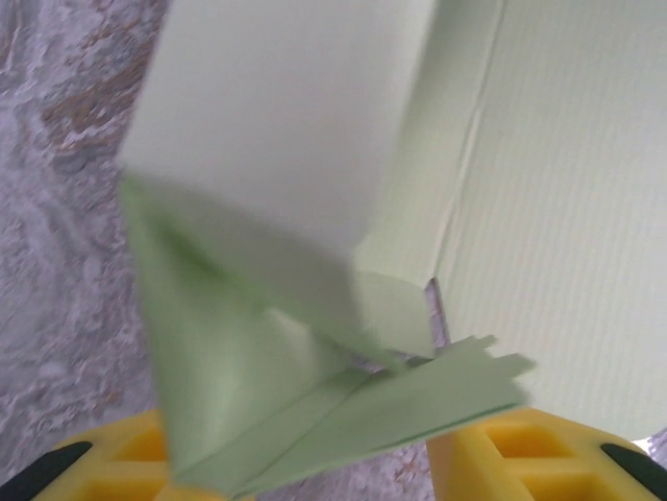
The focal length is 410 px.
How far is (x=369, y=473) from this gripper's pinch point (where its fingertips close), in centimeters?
6.5

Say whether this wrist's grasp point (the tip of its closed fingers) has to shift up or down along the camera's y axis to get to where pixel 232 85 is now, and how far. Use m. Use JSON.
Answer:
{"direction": "up", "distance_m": 0.056}

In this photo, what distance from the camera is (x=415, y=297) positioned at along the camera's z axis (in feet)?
0.494

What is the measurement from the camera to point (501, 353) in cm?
14.6

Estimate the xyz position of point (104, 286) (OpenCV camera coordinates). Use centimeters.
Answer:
(-9.2, 1.4, 15.9)

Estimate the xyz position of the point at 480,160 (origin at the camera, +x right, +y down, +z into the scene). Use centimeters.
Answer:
(5.6, -3.6, 16.0)

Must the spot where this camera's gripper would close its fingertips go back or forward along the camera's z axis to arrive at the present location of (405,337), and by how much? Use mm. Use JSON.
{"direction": "forward", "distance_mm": 51}

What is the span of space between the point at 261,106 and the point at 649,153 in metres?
0.168

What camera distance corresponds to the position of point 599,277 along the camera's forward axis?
14.9 cm

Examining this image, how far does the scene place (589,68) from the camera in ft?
0.540

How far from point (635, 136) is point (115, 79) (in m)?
0.216

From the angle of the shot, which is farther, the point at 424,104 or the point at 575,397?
the point at 424,104

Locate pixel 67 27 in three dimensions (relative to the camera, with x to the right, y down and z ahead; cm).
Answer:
(-12.3, -10.1, 18.3)

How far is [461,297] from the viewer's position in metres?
0.151

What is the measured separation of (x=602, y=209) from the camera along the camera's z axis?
0.154m

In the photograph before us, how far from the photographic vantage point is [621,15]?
16.8cm

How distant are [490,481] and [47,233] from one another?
18.2 cm

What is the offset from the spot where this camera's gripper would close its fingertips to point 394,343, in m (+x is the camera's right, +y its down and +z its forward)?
(0.018, -0.003, 0.049)

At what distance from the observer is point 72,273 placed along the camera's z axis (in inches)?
6.35

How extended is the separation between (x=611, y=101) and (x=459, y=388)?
144 mm

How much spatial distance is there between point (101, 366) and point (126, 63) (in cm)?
12.9

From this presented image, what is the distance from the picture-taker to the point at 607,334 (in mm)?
145

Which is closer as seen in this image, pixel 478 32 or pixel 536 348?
pixel 536 348

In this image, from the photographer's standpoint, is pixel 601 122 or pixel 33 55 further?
pixel 33 55

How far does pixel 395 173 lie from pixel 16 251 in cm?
15.6
